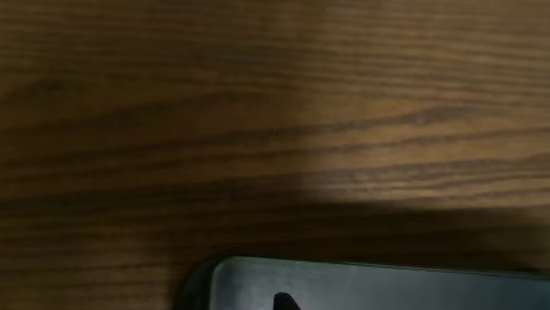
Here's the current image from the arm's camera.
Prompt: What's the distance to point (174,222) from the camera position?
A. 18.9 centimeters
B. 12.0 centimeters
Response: A

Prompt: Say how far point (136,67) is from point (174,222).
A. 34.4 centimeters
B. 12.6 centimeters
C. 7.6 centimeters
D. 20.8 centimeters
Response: C

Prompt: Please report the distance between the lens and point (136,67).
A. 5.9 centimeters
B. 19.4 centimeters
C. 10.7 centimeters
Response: B

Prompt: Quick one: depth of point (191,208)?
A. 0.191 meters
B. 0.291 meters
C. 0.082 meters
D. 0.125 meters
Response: A

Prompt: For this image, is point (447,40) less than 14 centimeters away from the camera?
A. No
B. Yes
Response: A

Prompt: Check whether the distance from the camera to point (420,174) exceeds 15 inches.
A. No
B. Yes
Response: A

